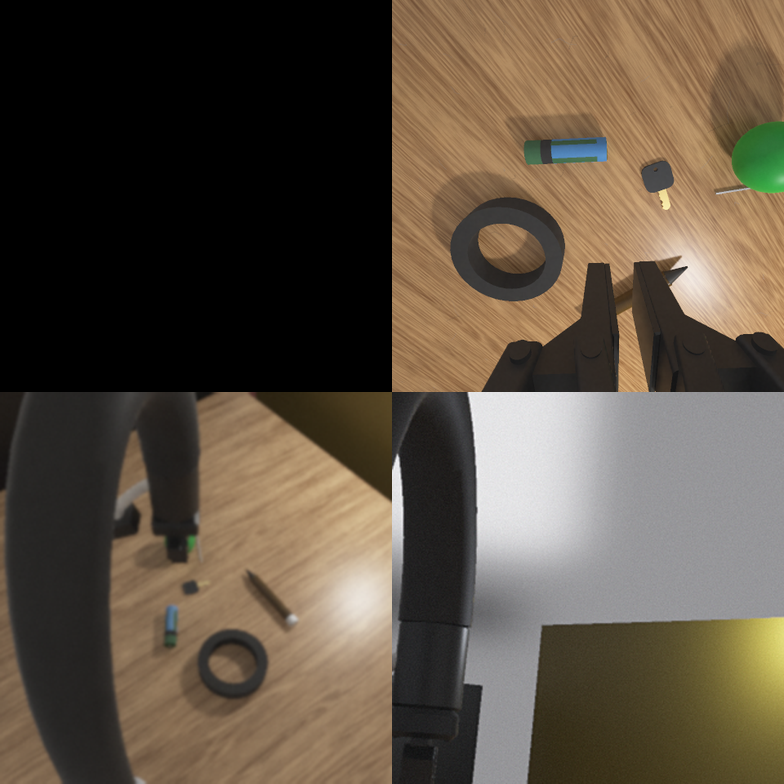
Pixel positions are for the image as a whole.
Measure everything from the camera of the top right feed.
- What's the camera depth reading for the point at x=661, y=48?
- About 7.8 inches
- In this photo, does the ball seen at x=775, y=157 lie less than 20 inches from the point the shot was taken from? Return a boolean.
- True
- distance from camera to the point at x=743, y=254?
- About 10.5 inches
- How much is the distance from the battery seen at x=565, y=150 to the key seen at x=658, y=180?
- About 3.6 inches
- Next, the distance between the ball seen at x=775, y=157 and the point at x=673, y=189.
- About 3.4 inches
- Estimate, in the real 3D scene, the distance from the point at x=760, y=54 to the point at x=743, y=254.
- About 7.5 inches
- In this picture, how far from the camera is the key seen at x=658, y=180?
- About 9.3 inches
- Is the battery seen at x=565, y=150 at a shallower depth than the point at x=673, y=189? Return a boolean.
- True
